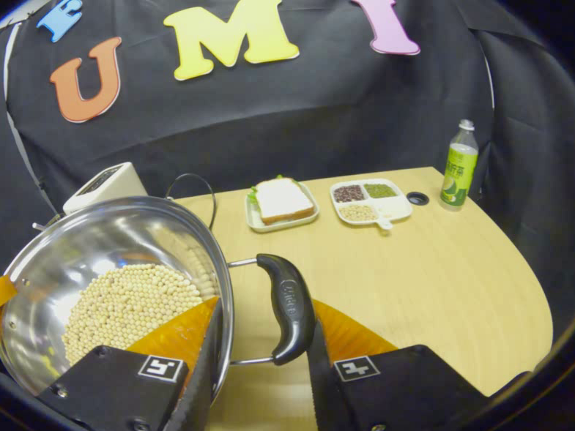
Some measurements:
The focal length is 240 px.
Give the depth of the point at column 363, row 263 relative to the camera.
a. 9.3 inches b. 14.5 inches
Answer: b
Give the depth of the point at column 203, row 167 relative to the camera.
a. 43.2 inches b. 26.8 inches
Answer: b
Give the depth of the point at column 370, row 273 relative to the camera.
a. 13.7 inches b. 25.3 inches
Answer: a
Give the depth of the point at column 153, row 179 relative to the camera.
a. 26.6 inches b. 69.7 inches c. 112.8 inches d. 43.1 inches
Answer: a
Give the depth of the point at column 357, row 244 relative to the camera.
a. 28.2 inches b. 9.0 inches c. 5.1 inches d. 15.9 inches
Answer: d
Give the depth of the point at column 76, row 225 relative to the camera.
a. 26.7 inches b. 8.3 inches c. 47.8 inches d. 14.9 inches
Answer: b
